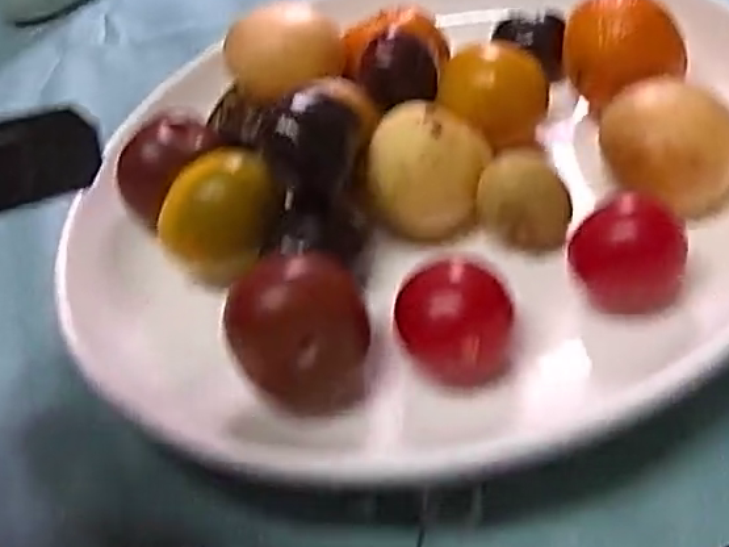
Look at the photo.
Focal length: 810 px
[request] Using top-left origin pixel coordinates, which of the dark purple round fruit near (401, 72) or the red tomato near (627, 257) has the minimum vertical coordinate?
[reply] the dark purple round fruit
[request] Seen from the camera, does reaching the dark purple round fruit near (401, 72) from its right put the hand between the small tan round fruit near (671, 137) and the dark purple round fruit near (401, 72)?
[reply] yes
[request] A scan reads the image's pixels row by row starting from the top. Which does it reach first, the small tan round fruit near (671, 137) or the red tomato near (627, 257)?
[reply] the small tan round fruit
